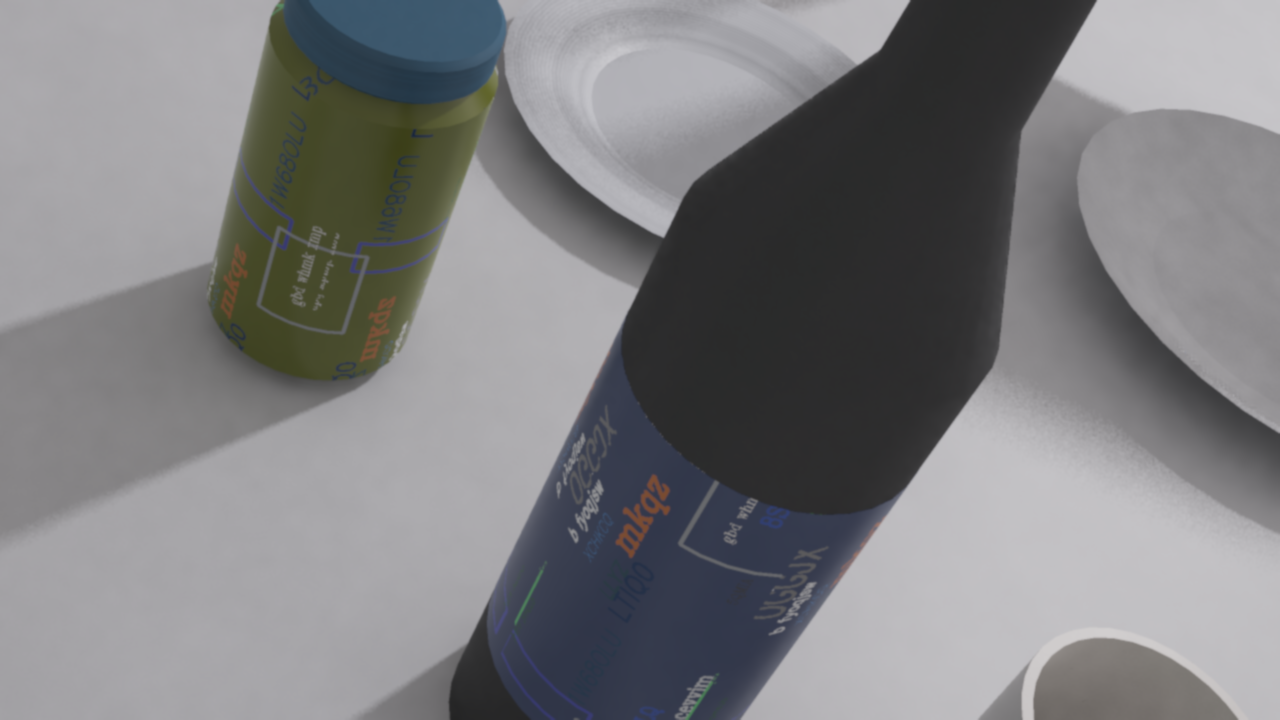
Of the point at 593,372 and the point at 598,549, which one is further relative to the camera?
the point at 593,372

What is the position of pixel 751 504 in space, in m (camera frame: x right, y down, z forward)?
(0.024, 0.031, 0.366)

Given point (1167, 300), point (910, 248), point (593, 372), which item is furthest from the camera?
point (1167, 300)

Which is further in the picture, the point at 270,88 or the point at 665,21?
the point at 665,21

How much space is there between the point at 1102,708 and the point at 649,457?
0.17m

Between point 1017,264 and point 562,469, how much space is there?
1.208 feet

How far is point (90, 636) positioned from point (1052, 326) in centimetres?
41.2

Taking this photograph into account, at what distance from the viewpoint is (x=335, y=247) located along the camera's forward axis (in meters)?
0.50

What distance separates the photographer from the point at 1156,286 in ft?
2.43

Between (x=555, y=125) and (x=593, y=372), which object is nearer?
(x=593, y=372)

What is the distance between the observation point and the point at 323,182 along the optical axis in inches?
19.01

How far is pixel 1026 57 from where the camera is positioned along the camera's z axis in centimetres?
31.0

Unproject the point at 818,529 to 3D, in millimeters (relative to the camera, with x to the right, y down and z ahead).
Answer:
(39, 37, 373)

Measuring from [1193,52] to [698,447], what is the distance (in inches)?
25.60

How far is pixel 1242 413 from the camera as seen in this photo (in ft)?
2.32

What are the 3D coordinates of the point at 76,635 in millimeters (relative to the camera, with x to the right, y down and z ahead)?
(-151, 74, 457)

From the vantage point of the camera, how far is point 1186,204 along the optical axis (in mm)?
796

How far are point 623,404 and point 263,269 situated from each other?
177 mm

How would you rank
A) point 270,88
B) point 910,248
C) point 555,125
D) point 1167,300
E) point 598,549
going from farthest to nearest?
point 1167,300, point 555,125, point 270,88, point 598,549, point 910,248

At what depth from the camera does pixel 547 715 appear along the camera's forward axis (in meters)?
0.43

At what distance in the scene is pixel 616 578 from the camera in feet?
1.30

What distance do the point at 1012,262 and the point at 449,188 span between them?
1.017 feet

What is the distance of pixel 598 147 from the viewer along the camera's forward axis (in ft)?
2.19
